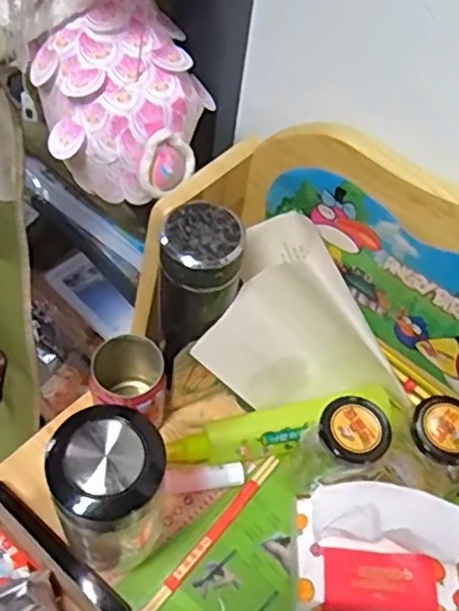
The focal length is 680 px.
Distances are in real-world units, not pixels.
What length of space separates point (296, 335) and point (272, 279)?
7.1cm

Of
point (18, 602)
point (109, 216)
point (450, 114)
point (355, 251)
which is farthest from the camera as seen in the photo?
point (109, 216)

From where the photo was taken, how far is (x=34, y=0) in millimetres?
489

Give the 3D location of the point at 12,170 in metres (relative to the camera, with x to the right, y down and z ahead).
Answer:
(-0.242, -0.151, 0.754)

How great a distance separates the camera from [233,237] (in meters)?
0.509

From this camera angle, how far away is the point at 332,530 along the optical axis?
0.545 meters

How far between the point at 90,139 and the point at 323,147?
0.176 meters

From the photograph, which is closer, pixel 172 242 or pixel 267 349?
pixel 172 242

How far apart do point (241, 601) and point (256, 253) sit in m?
0.285

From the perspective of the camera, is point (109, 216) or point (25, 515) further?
point (109, 216)

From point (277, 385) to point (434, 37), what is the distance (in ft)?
1.107

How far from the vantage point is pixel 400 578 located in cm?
53.0

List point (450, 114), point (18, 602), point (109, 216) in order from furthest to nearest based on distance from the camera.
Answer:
point (109, 216), point (450, 114), point (18, 602)

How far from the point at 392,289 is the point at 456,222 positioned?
0.106 meters

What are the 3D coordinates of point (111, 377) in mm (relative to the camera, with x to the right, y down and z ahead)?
(-110, 67, 636)

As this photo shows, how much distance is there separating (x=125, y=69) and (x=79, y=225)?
61.6 centimetres

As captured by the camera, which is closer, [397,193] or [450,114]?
[397,193]

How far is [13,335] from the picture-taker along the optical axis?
0.906 meters

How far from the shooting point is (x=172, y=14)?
58.1 cm

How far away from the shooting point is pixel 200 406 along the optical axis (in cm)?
65.8

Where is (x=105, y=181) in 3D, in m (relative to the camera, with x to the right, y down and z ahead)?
(-0.098, -0.099, 0.538)

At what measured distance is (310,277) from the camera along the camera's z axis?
0.549 meters

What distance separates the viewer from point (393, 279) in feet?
1.792
